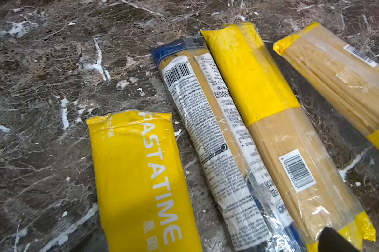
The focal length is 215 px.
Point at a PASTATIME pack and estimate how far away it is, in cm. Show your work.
Pixel: (143, 190)
Endpoints: (100, 222), (192, 209)
Apparent span = sqrt((192 - 100)**2 + (222 - 209)**2) = 93 px
Physical span ~ 8.2 cm
Depth = focal length * physical span / apparent span = 215 * 8.2 / 93 = 19.0 cm
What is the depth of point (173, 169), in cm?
21.8
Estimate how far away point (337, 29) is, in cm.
39.6
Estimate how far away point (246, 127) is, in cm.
26.5
